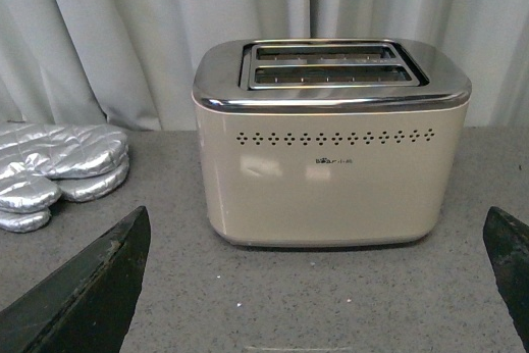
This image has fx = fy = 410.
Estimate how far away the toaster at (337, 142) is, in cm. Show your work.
Physical size ~ 23.4 cm
Edge pixels: (199, 142), (457, 142)
Apparent size = 457 - 199 = 258 px
Distance from the camera = focal length * physical size / apparent size = 410 * 23.4 / 258 = 37.2 cm
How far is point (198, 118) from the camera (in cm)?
35.8
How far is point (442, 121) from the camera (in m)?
0.347
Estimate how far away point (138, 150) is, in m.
0.590
